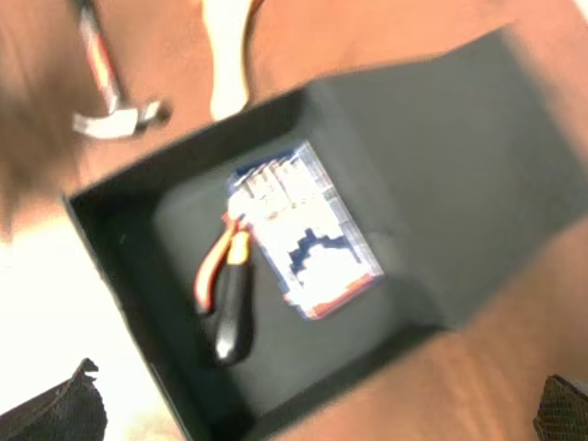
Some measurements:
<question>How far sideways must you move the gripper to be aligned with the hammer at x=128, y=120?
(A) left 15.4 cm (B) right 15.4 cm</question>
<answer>A</answer>
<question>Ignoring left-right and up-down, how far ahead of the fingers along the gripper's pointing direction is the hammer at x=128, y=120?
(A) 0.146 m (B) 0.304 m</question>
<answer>B</answer>
